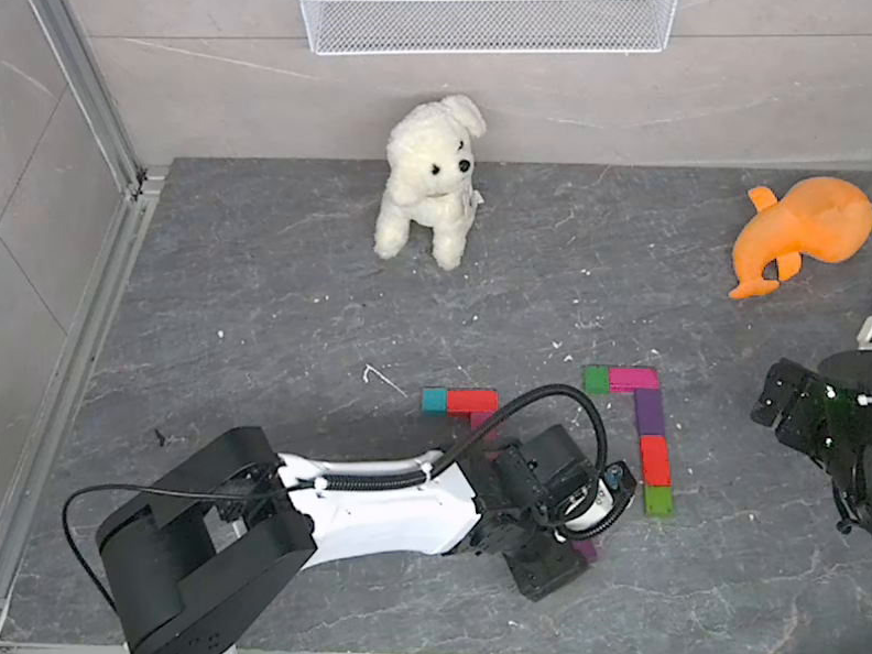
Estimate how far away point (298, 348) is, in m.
1.033
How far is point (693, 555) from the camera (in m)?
0.866
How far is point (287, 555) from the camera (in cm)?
44.9
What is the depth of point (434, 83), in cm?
116.0
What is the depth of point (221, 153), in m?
1.252
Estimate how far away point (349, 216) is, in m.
1.181
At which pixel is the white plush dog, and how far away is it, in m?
(431, 166), 0.985 m
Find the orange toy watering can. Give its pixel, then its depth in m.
(828, 219), 1.074 m
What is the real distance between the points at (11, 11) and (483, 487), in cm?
82.9
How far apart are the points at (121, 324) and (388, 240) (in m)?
0.369
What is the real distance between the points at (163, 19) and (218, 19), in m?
0.073
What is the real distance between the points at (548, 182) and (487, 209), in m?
0.108
